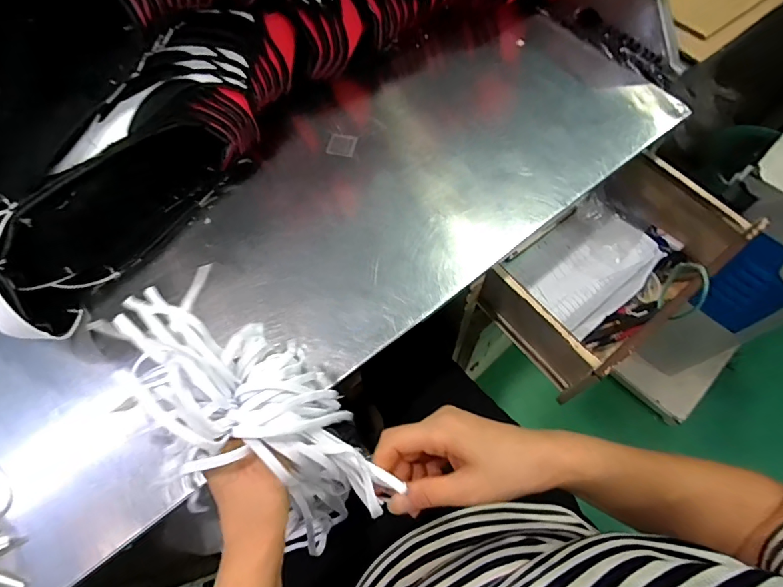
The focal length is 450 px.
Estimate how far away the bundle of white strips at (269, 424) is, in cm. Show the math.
Edge pixels: (129, 296), (319, 554)
Actual span ≈ 22.2 cm
Span in pixels = √((319 - 129)² + (554 - 296)²) = 320 px
Depth = focal length × actual span / span in pixels = 450 × 22.2 / 320 = 31.2 cm
